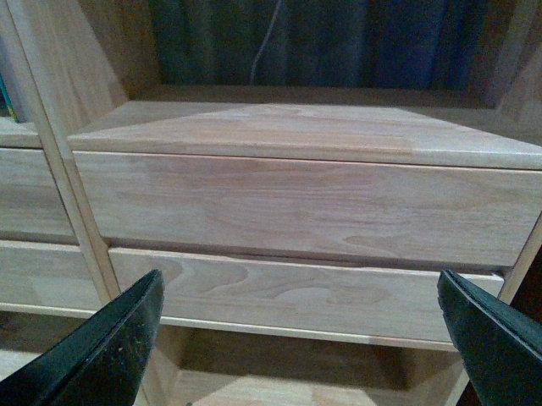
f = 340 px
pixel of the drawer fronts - (297,203)
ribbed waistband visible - No
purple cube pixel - Not visible
